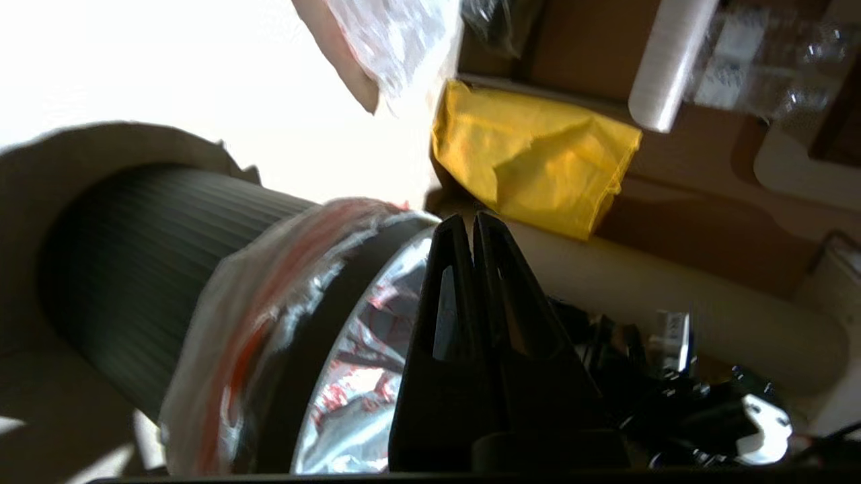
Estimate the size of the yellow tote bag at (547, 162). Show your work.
Actual size: about 34.2 cm
Edges: (434, 124), (620, 187)
Apparent size = sqrt((620 - 434)^2 + (187 - 124)^2) = 196 px
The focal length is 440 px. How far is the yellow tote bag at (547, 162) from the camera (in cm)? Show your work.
Distance = focal length * actual size / apparent size = 440 * 34.2 / 196 = 76.8 cm
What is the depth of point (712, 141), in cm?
86.5
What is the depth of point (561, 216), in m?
0.778
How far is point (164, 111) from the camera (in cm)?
38.6
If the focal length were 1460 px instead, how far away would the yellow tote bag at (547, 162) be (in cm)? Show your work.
Distance = focal length * actual size / apparent size = 1460 * 34.2 / 196 = 254.8 cm
